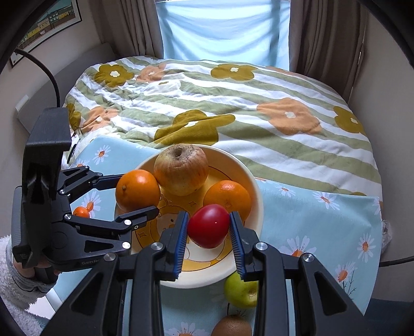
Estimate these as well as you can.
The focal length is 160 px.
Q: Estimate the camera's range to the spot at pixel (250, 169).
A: 46.1 centimetres
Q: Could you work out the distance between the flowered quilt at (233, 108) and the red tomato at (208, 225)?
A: 60.9 centimetres
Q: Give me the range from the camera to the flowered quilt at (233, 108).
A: 61.3 centimetres
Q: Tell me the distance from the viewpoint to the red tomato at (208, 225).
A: 10.1 centimetres
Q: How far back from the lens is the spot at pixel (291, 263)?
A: 6.4 centimetres
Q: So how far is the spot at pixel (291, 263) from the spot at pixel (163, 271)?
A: 6.3 centimetres
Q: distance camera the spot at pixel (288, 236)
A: 18.9 centimetres
